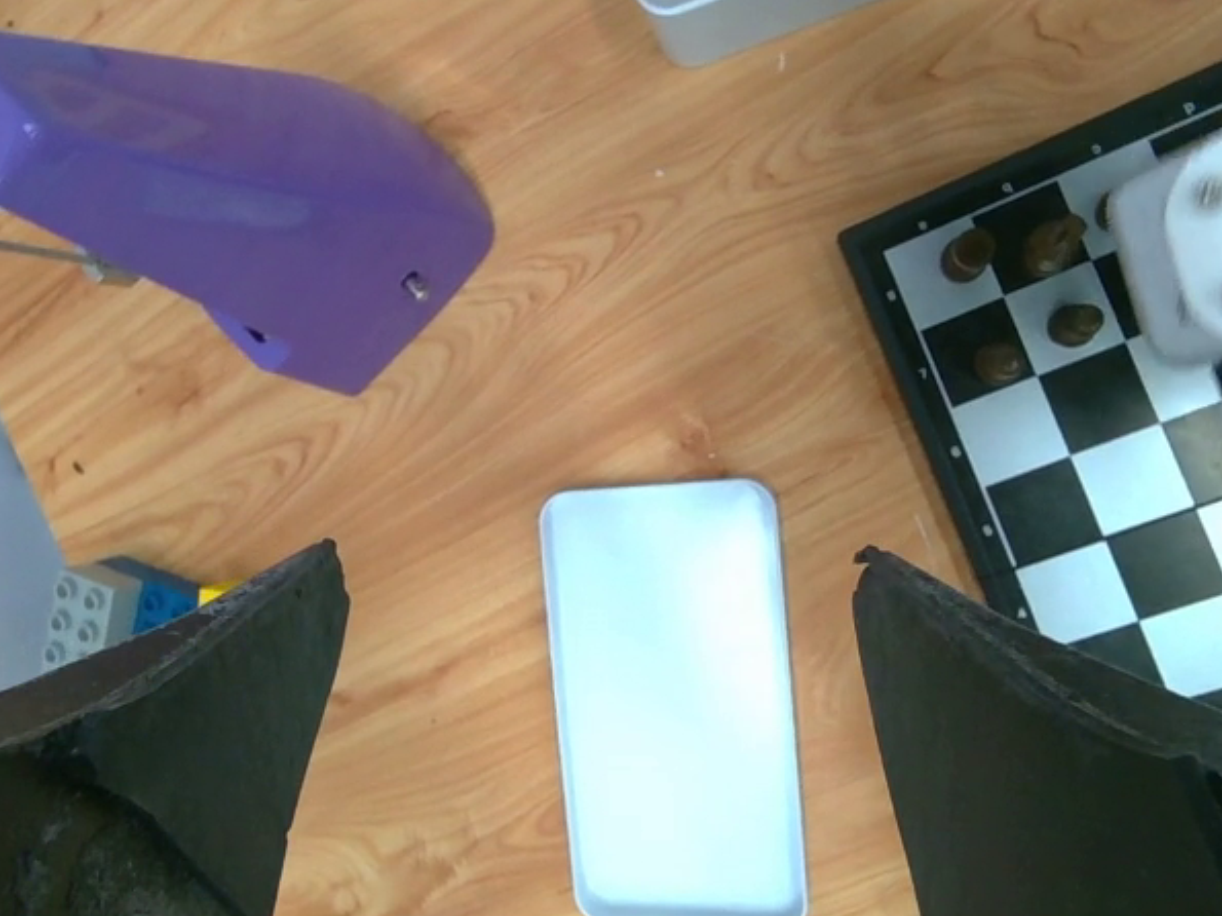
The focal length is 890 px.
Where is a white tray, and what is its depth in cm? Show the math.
Pixel: (660, 551)
Endpoints: (559, 721), (791, 703)
Span in the image = √((791 - 559)² + (721 - 703)²) = 233 px
True span ≈ 10.1 cm
Depth = focal length × true span / span in the image = 890 × 10.1 / 233 = 38.6 cm
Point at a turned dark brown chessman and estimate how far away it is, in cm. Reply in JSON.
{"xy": [970, 253], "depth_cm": 29.9}
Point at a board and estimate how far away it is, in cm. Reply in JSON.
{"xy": [1163, 571], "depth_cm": 31.7}
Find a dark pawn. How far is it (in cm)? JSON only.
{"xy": [999, 362], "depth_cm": 31.9}
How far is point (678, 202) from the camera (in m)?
0.369
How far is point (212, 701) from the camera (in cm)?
9.7
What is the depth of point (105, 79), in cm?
24.0
